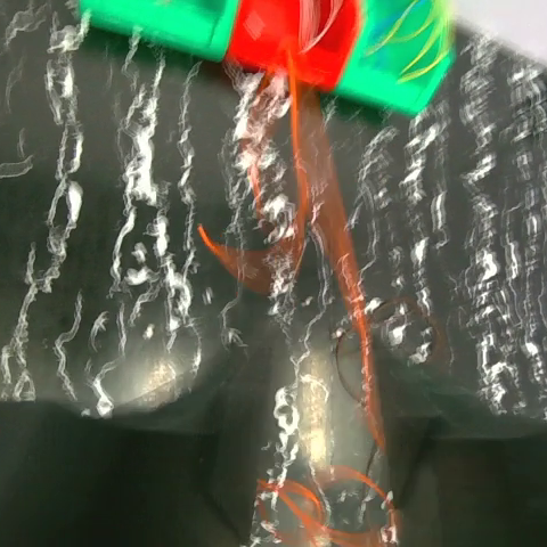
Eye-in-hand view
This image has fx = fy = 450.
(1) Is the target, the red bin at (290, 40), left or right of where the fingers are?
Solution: Left, I think.
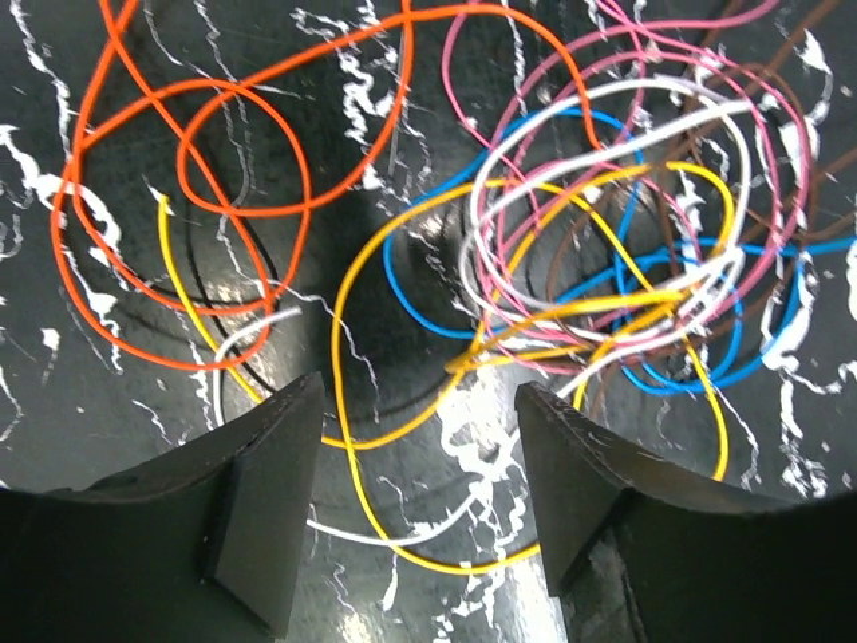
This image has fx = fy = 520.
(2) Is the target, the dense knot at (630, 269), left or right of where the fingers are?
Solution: Right, I think.
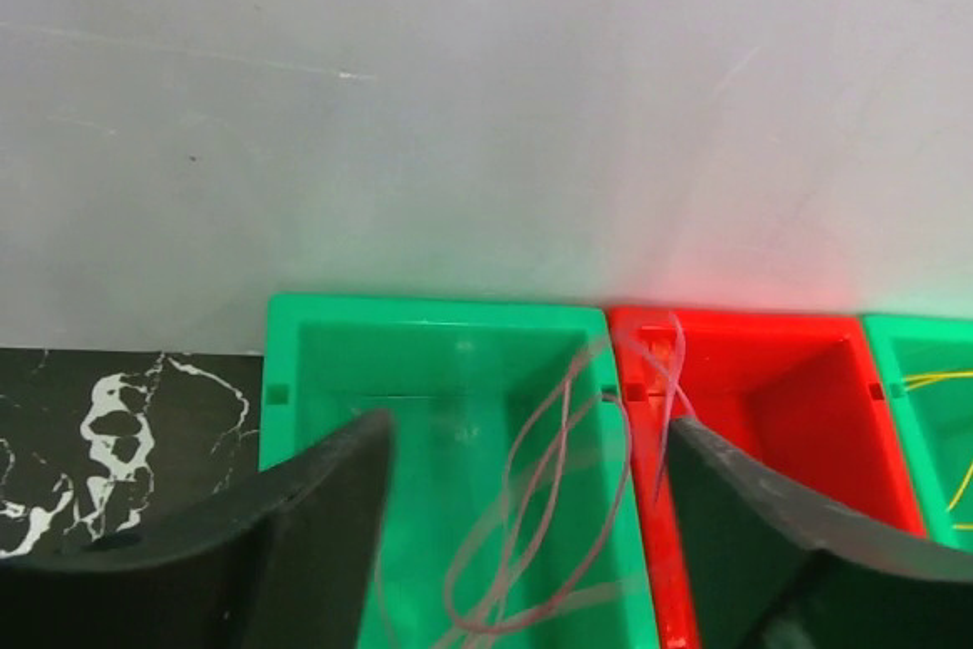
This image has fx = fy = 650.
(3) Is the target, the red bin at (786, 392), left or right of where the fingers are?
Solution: Right, I think.
